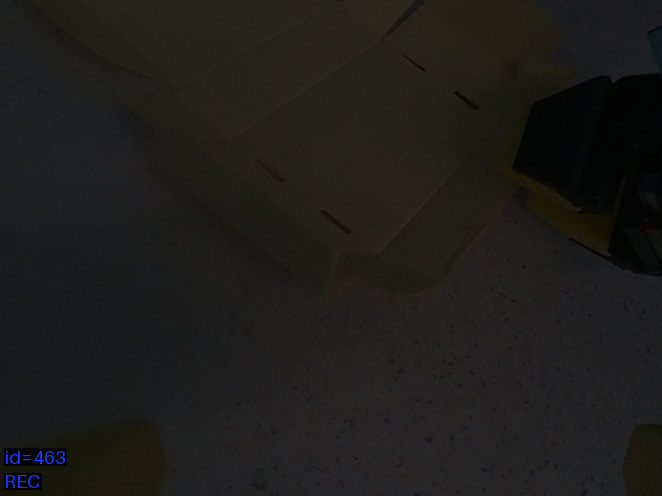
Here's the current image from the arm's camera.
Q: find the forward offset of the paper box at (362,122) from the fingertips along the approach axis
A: It's 247 mm.
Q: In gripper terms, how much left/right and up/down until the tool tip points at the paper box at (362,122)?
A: 20 mm to the left and 9 mm up, roughly.
